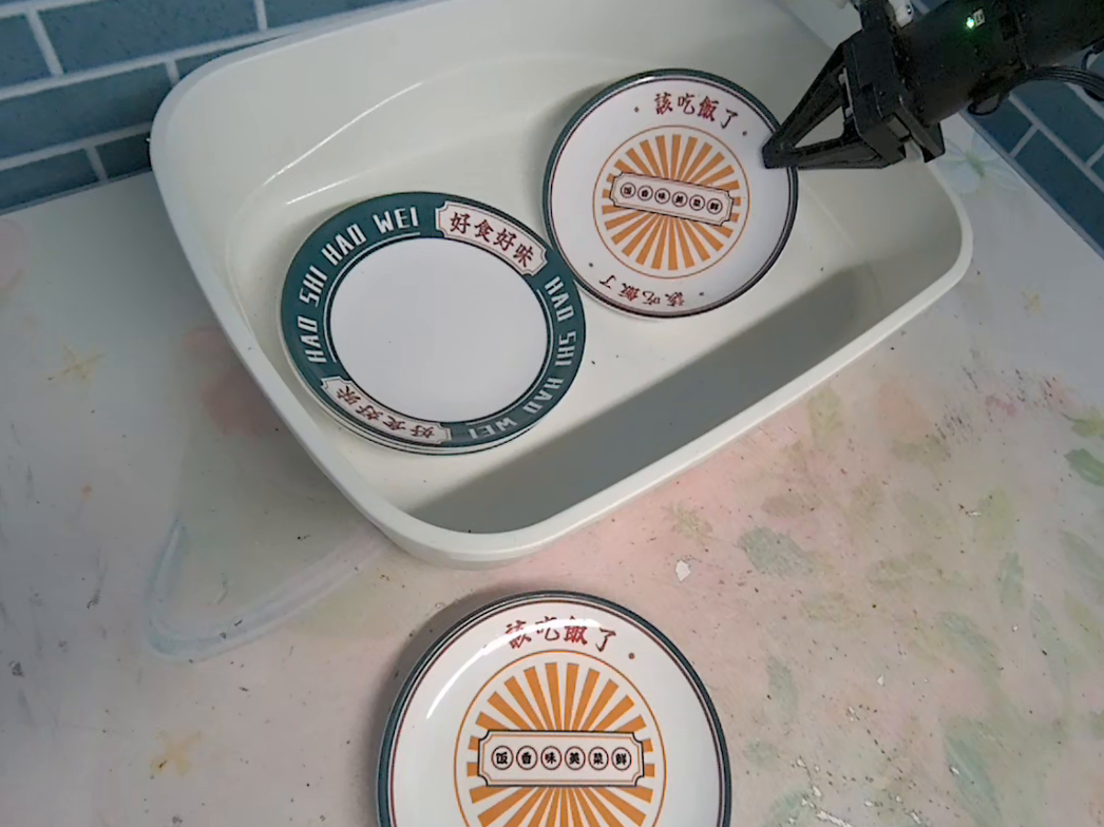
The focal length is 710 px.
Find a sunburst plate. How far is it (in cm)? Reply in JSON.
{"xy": [670, 194], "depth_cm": 51.8}
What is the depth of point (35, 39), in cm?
39.5
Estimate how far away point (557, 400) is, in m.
0.42
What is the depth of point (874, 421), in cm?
51.4
